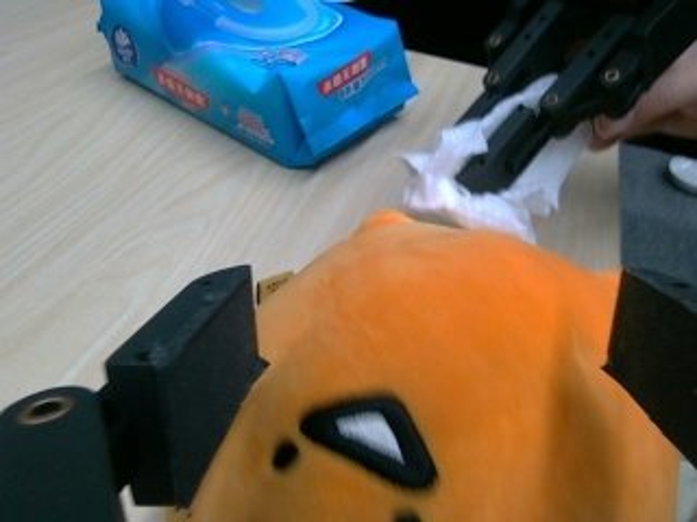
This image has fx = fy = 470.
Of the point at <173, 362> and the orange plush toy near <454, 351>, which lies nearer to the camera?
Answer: The point at <173, 362>.
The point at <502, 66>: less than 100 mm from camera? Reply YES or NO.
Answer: NO.
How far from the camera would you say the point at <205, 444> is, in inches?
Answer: 3.1 in.
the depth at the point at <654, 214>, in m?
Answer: 1.289 m.
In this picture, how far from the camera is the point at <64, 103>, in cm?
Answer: 35.4 cm.
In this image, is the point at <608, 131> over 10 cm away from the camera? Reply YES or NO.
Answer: YES.
